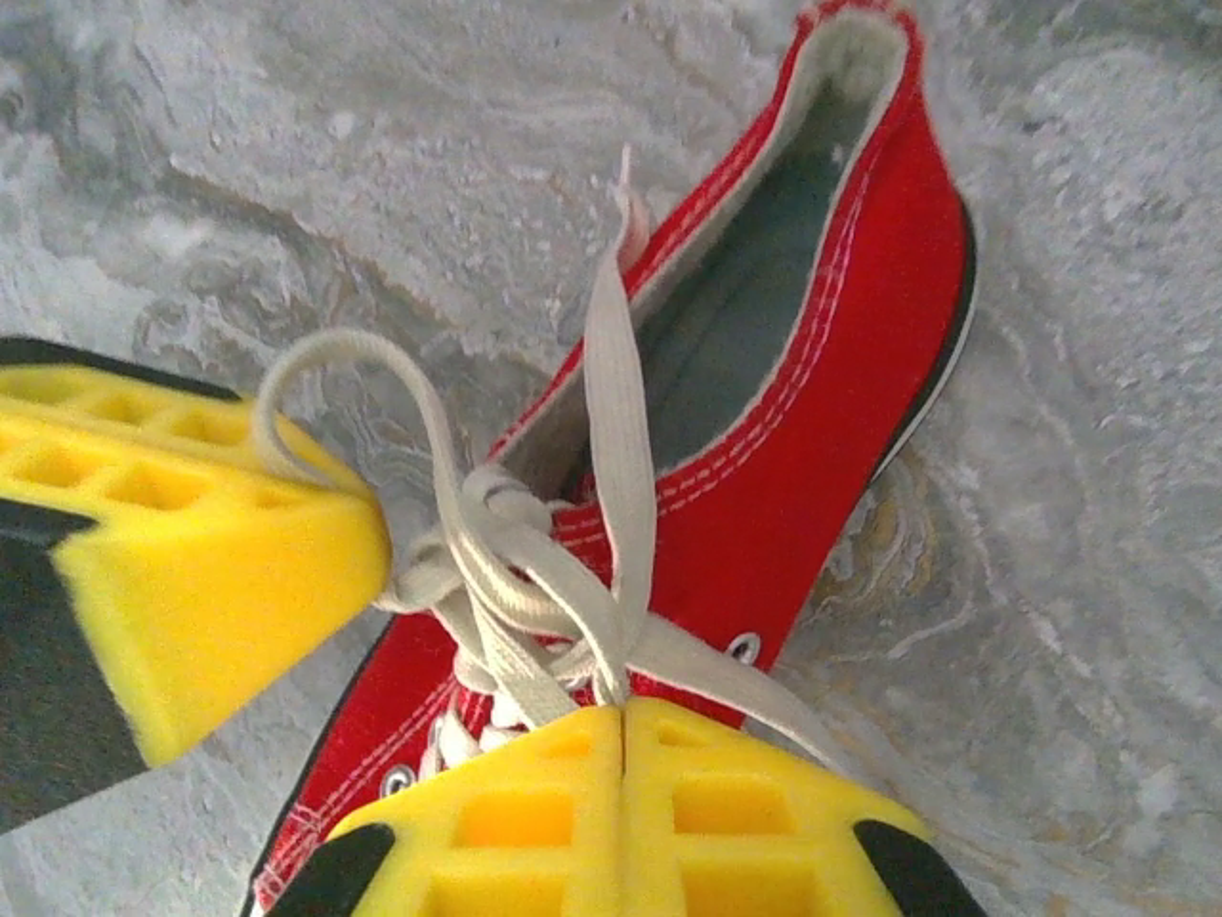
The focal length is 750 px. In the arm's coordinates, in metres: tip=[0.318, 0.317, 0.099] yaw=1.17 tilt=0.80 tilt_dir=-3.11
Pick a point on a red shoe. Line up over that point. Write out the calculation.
Red shoe: pixel (799, 295)
Where the gripper would land: (764, 707)
Offset right in the picture ≈ 0.025 m
Offset up in the picture ≈ 0.065 m
Picture right, in the arm's axes = (cos(yaw), sin(yaw)) = (cos(1.17), sin(1.17)) = (0.390, 0.921)
Picture up, in the arm's axes = (-sin(yaw), cos(yaw)) = (-0.921, 0.390)
Move = offset right × picture right + offset up × picture up = 0.025 × (0.390, 0.921) + 0.065 × (-0.921, 0.390) = (-0.050, 0.048) m
New position = tip + move = (0.318, 0.317) + (-0.050, 0.048) = (0.268, 0.365) m
Distance to move = √((-0.050)² + 0.048²) = 0.069 m
Lined up before the move (within 0.02 m)? 0.069 ≥ 0.02, so no
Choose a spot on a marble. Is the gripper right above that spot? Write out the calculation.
Marble: pixel (235, 176)
Where the gripper would land: (764, 707)
Offset right in the picture ≈ -0.176 m
Offset up in the picture ≈ 0.183 m
Picture right, in the arm's axes = (cos(yaw), sin(yaw)) = (cos(1.17), sin(1.17)) = (0.390, 0.921)
Picture up, in the arm's axes = (-sin(yaw), cos(yaw)) = (-0.921, 0.390)
Move = offset right × picture right + offset up × picture up = -0.176 × (0.390, 0.921) + 0.183 × (-0.921, 0.390) = (-0.237, -0.091) m
New position = tip + move = (0.318, 0.317) + (-0.237, -0.091) = (0.081, 0.226) m
Distance to move = √((-0.237)² + (-0.091)²) = 0.254 m
Lined up (within 0.02 m)? 0.254 ≥ 0.02, so no
